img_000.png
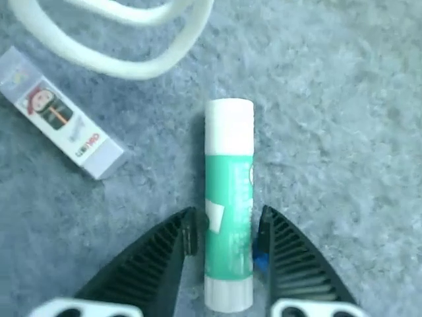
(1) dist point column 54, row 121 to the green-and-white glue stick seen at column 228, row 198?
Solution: 72 mm
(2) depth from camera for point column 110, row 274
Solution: 86 mm
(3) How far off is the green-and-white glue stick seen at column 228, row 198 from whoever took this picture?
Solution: 115 mm
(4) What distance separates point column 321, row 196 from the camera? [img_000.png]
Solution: 133 mm
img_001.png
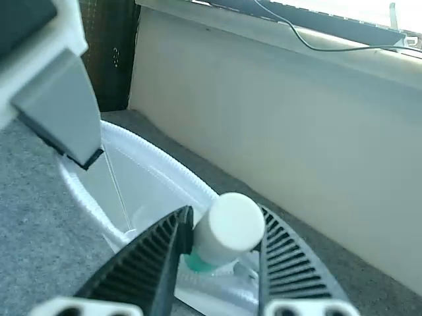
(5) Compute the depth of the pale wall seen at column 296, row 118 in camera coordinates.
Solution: 468 mm
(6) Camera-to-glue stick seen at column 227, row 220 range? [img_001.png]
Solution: 107 mm
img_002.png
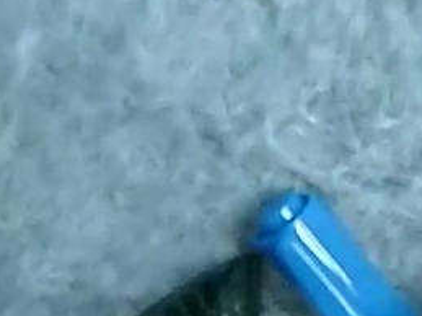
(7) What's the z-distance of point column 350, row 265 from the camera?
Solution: 107 mm
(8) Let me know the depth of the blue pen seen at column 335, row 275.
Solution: 106 mm
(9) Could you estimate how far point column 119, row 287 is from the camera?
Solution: 120 mm
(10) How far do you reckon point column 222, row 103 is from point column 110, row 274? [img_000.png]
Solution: 70 mm
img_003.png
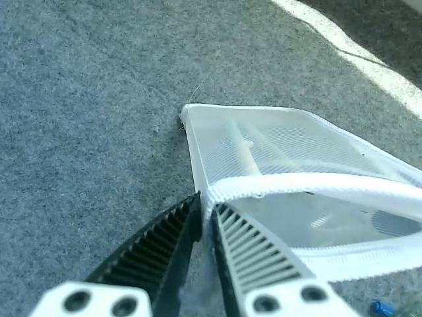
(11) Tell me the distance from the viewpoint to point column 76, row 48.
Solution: 323 mm
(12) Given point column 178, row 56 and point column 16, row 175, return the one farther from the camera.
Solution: point column 178, row 56
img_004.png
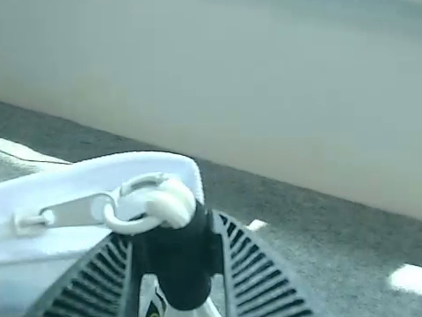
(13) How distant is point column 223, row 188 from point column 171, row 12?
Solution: 224 mm
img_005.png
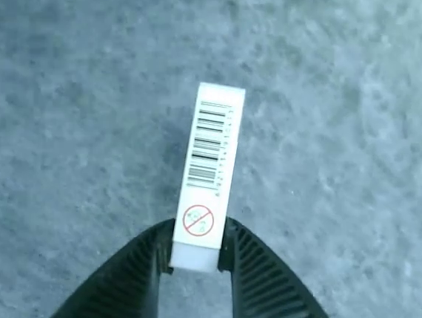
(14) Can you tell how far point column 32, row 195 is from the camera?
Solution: 148 mm
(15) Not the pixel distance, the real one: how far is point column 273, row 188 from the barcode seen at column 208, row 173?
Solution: 45 mm
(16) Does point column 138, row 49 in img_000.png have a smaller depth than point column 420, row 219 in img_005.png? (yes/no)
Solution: yes
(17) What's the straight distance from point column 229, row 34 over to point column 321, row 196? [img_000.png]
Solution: 84 mm
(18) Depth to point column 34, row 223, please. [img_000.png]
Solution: 126 mm
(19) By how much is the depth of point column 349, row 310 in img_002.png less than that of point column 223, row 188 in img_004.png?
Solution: 384 mm
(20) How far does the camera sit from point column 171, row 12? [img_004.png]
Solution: 474 mm
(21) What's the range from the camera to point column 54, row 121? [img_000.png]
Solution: 114 mm
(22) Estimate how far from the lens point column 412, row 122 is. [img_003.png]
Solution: 339 mm
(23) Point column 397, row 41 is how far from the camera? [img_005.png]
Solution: 141 mm
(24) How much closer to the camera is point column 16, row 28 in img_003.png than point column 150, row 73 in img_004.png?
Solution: 196 mm
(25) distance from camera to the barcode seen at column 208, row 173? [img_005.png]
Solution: 115 mm
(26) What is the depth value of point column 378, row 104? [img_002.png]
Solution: 109 mm
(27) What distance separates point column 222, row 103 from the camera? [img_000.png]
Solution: 115 mm
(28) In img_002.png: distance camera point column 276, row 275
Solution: 118 mm
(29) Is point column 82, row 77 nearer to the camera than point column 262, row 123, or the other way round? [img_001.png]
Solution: point column 82, row 77
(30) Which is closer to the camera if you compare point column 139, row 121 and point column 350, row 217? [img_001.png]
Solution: point column 350, row 217
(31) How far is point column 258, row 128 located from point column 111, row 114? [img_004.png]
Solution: 212 mm
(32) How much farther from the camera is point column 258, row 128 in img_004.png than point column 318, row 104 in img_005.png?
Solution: 361 mm
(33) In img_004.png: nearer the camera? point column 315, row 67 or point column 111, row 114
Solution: point column 315, row 67
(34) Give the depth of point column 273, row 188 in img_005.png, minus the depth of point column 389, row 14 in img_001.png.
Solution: -524 mm
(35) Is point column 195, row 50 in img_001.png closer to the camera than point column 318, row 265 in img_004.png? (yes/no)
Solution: no
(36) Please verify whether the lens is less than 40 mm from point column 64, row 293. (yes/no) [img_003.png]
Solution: no
